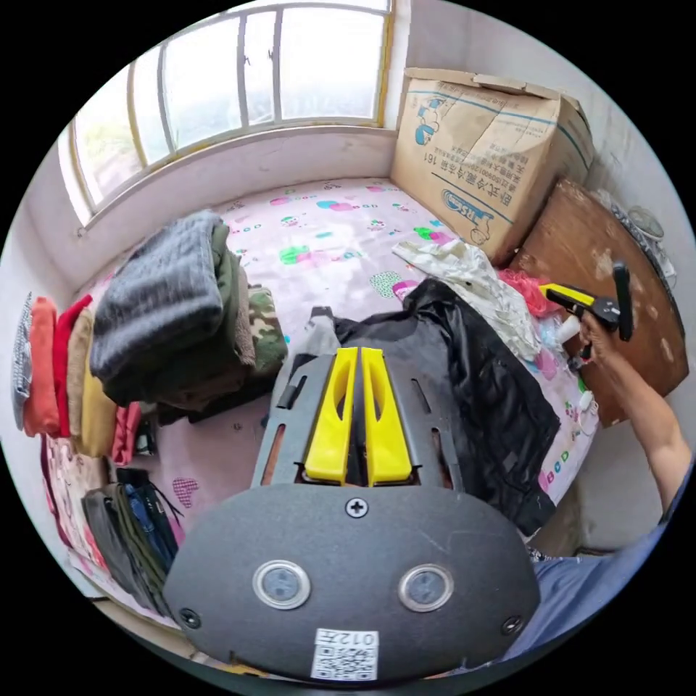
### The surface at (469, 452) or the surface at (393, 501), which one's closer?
the surface at (393, 501)

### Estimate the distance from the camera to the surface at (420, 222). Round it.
97 centimetres

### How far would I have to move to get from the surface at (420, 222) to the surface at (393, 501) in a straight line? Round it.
126 centimetres

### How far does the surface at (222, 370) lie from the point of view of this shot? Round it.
30 centimetres

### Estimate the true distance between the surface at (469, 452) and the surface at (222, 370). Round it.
58 centimetres

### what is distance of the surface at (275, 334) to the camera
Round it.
42 centimetres

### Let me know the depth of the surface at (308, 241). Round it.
82 centimetres

